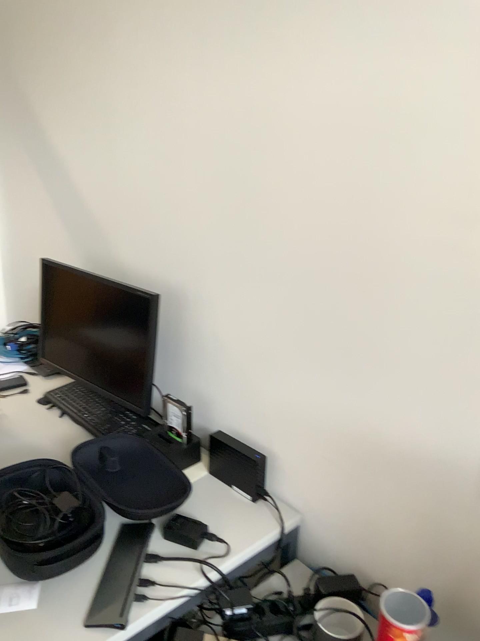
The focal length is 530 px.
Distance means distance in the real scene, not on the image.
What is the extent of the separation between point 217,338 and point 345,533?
58cm

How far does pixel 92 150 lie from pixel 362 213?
3.54 ft

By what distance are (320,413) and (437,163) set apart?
1.94ft

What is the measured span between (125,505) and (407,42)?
113cm

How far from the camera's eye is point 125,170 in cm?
163

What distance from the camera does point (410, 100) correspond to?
0.91 meters

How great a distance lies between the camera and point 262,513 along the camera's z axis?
51.1 inches

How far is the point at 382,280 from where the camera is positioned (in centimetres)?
102

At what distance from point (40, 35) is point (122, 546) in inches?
67.6

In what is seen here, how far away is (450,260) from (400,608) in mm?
605

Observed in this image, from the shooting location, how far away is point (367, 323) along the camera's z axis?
41.9 inches

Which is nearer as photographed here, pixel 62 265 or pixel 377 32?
pixel 377 32

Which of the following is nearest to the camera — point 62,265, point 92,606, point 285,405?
point 92,606

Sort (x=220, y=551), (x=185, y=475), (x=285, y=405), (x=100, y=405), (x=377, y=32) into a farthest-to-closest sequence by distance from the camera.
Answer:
(x=100, y=405)
(x=185, y=475)
(x=285, y=405)
(x=220, y=551)
(x=377, y=32)

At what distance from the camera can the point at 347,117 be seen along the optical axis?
101cm

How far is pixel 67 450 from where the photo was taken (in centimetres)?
152

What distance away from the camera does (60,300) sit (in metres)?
1.74

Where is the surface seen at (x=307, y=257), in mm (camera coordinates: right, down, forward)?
(149, -120, 1151)

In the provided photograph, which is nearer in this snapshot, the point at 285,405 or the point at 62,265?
the point at 285,405

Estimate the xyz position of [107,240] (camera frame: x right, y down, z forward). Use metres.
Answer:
(-0.44, -0.25, 1.79)

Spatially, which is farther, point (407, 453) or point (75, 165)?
point (75, 165)

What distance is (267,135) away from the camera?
46.1 inches

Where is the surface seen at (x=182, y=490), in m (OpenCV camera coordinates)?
(-0.14, 0.44, 1.31)
